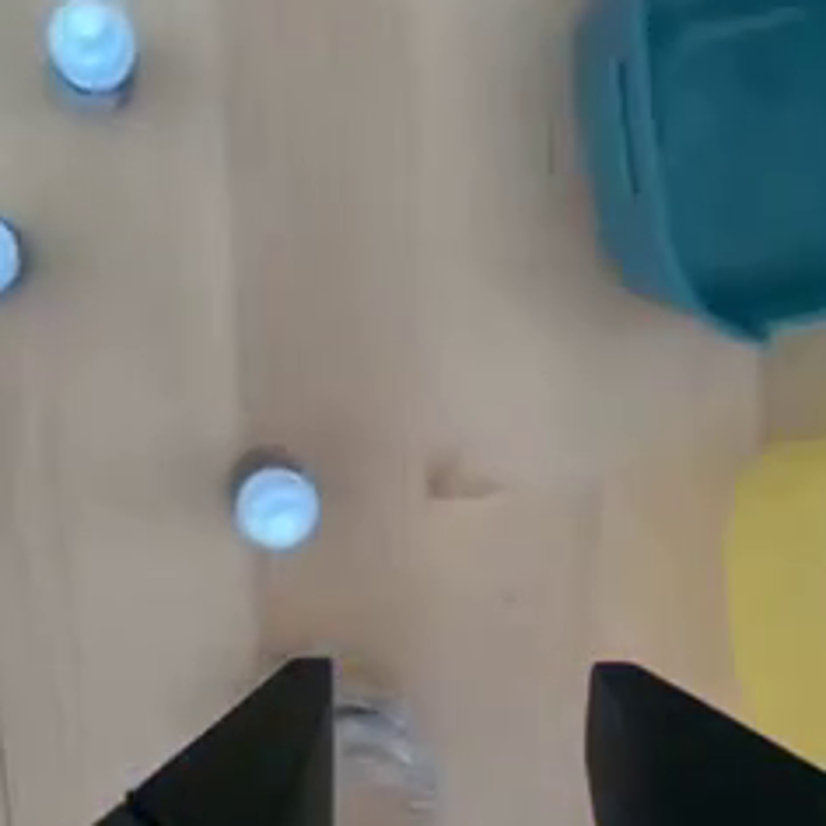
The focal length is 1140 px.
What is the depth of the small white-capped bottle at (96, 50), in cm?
23.6
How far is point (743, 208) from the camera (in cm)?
30.1
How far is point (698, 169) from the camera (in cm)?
29.7
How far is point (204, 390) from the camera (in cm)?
28.6
